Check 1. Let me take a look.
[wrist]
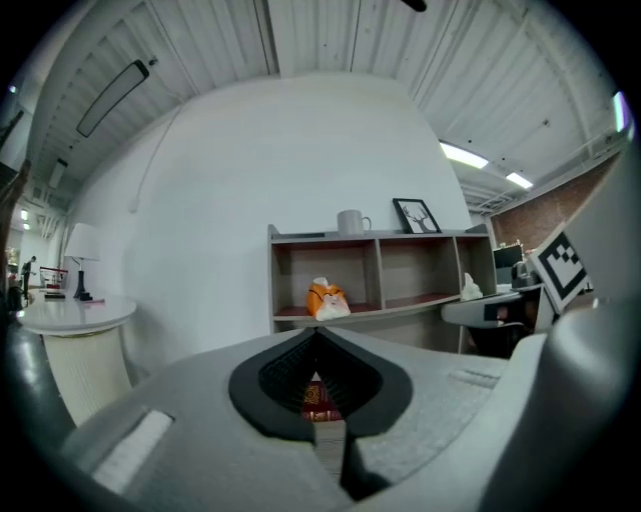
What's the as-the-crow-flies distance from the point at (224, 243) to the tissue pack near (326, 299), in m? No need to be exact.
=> approx. 0.47 m
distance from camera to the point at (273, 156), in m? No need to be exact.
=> approx. 0.62 m
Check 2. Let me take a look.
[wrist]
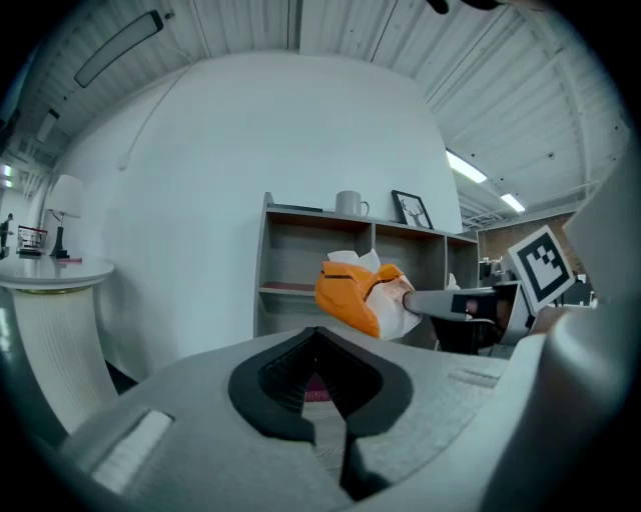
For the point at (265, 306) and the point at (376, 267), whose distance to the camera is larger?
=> the point at (265, 306)
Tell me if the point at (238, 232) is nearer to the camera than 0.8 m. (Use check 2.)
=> yes
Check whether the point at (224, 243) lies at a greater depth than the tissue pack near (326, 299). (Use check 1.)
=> yes
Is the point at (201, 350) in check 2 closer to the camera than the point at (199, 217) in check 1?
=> yes
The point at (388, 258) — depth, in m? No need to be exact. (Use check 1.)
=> approx. 0.54 m
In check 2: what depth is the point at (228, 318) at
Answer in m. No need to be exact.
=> approx. 0.47 m
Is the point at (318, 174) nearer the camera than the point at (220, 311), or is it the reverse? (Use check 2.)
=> the point at (220, 311)
